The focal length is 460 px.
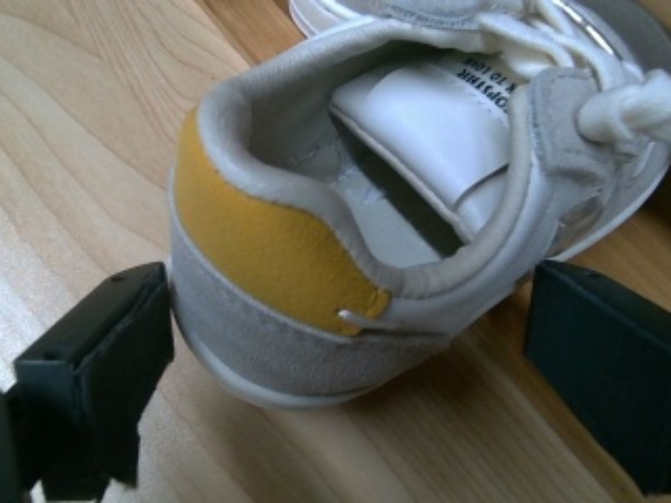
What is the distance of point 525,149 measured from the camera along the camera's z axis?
0.079 m

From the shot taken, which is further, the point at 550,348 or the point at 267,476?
the point at 267,476

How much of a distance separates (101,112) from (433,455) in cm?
14.8

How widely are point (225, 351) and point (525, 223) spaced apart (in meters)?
0.056

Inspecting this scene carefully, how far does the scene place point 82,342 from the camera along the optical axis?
0.061m

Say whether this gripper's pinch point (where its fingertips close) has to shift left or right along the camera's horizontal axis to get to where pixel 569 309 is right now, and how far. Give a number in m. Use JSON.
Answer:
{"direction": "right", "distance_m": 0.038}

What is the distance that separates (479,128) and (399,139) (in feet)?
0.051

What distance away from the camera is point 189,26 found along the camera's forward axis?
170 mm

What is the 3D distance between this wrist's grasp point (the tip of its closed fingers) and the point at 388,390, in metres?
0.036

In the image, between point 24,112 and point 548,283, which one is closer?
point 548,283

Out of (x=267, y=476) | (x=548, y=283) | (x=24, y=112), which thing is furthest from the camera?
(x=24, y=112)

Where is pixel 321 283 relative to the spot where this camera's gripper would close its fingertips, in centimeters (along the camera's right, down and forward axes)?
(-0.5, -0.2, -4.7)

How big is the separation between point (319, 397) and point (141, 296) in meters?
0.036

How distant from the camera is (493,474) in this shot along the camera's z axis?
0.397ft

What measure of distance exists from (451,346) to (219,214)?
0.299 feet

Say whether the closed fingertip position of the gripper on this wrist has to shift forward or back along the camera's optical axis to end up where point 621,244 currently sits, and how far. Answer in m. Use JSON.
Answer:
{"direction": "forward", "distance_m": 0.044}

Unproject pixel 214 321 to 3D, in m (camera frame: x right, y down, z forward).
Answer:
(-0.020, 0.012, 0.075)

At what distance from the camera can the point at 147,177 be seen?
142 millimetres

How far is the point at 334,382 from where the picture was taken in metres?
0.078

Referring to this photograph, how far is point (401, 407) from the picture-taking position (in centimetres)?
12.5

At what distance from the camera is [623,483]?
12.5 cm

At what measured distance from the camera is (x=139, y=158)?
0.144 meters

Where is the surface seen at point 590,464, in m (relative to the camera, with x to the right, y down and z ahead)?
(0.068, 0.057, 0.126)

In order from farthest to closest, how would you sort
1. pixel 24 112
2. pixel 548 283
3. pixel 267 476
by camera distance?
pixel 24 112 > pixel 267 476 > pixel 548 283

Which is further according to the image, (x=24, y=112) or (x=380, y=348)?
(x=24, y=112)

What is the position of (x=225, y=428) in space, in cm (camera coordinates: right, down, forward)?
(-2.8, 4.6, 11.6)
